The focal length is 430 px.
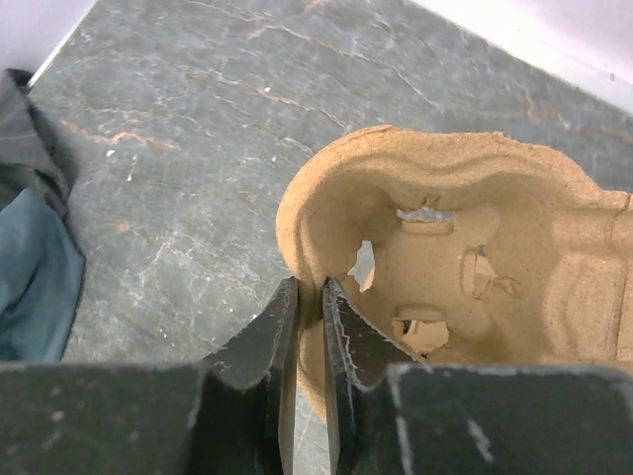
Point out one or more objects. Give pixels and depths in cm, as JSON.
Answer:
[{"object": "brown cardboard cup carrier", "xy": [492, 267], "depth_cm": 17.2}]

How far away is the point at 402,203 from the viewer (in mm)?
159

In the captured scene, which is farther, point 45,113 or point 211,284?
point 45,113

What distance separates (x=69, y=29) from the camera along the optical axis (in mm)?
573

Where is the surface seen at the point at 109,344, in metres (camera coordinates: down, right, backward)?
(0.113, -0.218, -0.447)

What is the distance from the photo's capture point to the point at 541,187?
5.41 inches

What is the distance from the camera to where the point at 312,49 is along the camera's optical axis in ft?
1.456

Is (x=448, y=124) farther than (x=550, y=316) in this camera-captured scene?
Yes

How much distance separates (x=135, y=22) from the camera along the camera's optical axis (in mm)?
534

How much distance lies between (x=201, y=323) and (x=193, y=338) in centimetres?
1.7

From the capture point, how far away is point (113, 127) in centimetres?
50.9

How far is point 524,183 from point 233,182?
0.339 m

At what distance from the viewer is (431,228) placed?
7.05 inches

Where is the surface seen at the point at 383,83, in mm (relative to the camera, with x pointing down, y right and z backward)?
(-148, 64, -411)

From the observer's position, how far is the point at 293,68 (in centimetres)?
44.6

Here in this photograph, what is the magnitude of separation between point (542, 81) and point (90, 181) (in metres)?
0.486

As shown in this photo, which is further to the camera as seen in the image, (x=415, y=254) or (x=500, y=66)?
(x=500, y=66)

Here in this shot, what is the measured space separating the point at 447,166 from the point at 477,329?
0.074 metres
